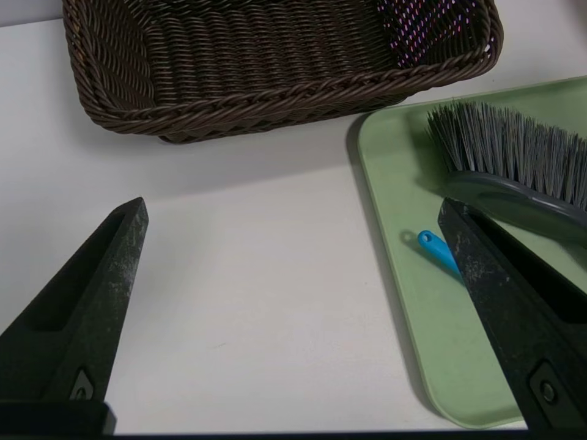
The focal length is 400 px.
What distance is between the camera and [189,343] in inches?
11.97

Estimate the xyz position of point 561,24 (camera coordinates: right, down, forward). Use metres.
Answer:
(0.278, -0.204, 0.430)

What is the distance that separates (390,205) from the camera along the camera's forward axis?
35.1 centimetres

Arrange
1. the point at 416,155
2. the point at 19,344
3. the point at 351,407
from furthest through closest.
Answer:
the point at 416,155 → the point at 351,407 → the point at 19,344

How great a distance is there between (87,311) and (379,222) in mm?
290

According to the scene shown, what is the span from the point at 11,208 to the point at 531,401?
382 millimetres

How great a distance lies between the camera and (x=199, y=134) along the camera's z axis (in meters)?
0.335

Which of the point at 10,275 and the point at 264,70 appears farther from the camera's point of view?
the point at 264,70

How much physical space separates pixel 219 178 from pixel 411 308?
0.195 m

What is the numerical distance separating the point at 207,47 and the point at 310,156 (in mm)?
145

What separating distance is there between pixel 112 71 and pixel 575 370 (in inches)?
12.49

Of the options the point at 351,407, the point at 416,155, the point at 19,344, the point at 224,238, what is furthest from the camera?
the point at 416,155

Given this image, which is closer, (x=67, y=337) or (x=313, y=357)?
(x=67, y=337)

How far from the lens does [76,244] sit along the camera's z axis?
0.319 m

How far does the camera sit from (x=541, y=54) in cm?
41.6

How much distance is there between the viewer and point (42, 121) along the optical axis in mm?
350

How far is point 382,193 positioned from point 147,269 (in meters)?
0.212

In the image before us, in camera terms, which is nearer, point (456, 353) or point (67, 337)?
point (67, 337)

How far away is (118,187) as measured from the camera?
337mm

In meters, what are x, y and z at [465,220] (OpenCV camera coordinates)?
(0.048, 0.000, 0.114)

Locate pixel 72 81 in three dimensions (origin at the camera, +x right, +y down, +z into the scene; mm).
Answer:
(-214, -134, 365)

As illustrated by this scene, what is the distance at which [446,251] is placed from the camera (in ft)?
1.056

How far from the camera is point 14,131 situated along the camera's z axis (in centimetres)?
34.5
